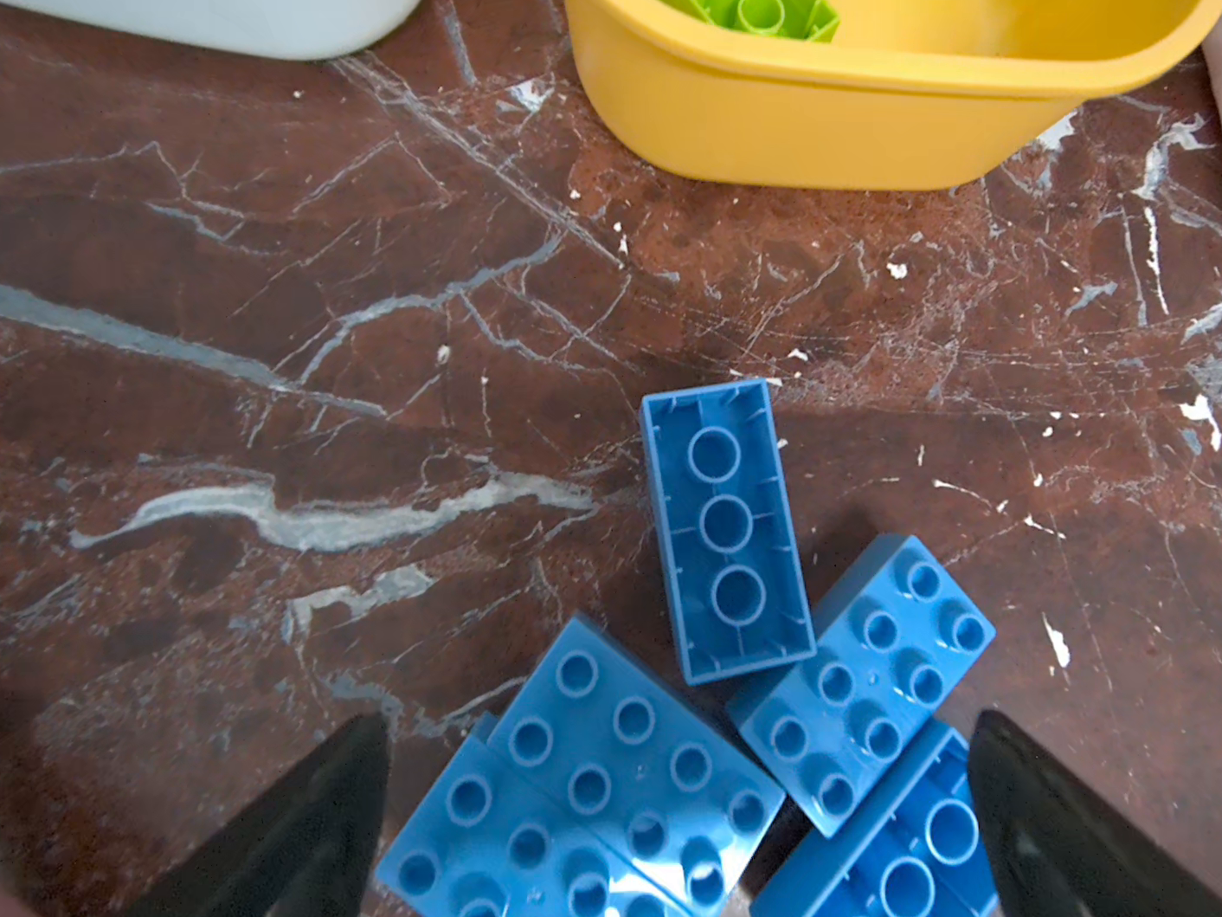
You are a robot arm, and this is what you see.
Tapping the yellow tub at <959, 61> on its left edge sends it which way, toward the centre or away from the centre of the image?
away from the centre
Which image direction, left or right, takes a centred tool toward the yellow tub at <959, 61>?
right
